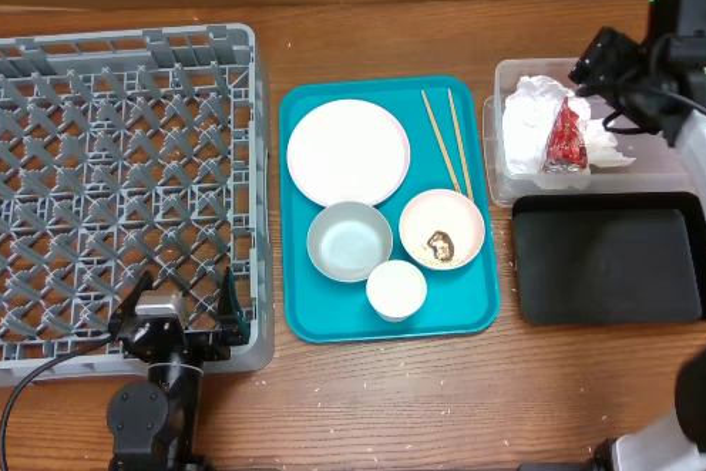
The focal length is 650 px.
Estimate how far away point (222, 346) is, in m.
0.730
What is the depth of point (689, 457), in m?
0.530
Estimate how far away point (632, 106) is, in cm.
66.3
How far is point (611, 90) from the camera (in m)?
0.703
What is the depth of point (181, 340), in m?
0.691
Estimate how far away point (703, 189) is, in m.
0.517
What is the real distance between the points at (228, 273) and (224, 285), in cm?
1.9
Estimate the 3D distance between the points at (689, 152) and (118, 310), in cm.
58.6
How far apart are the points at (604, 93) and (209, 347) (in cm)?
50.7
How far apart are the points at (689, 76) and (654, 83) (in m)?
0.030
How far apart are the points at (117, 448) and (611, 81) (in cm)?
61.5
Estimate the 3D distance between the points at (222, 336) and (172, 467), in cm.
15.4
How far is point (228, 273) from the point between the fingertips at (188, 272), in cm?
5.3
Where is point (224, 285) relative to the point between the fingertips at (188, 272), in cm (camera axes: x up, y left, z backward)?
-1.2, -4.8, 3.2
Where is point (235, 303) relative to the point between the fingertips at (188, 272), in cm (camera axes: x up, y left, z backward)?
-3.5, -5.8, 1.3
